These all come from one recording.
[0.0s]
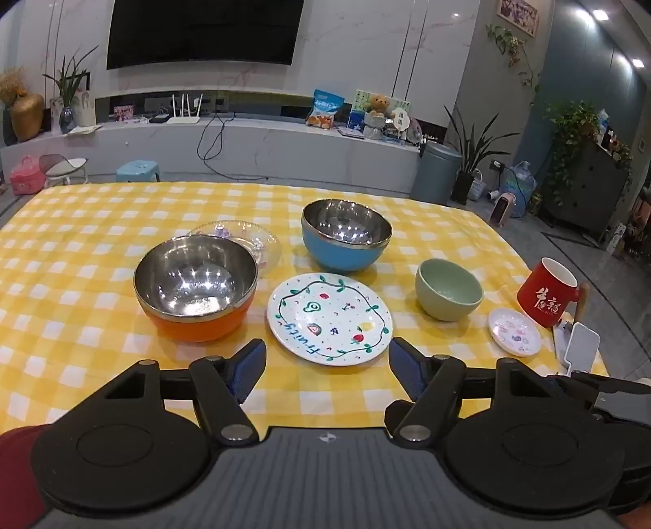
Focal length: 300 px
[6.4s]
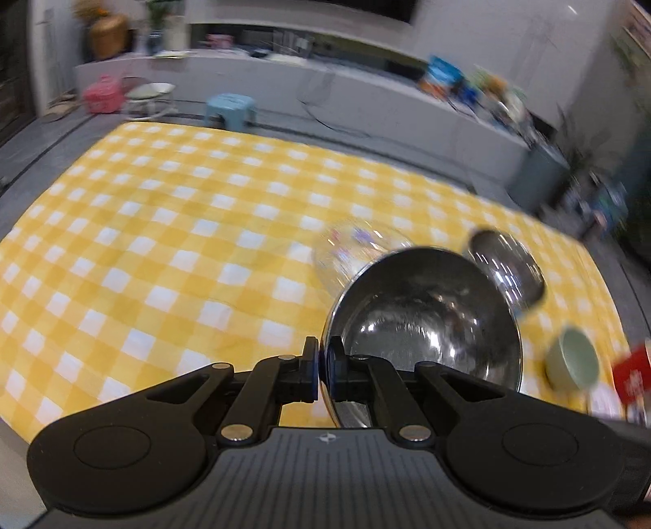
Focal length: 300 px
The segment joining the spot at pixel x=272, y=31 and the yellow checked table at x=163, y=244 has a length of 171.9 cm.
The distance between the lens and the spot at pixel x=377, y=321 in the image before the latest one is 35.4 cm.
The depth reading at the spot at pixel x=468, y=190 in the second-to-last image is 197.1 cm.
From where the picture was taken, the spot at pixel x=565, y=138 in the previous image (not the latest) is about 181.0 cm away.
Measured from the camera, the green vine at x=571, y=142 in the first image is 176.9 cm away.
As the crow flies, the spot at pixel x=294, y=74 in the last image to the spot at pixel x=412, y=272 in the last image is 158.1 cm.
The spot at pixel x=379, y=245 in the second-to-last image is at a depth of 38.1 cm.
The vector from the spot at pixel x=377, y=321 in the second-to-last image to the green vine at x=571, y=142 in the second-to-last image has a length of 273.0 cm.
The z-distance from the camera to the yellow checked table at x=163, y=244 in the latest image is 32.0 cm.
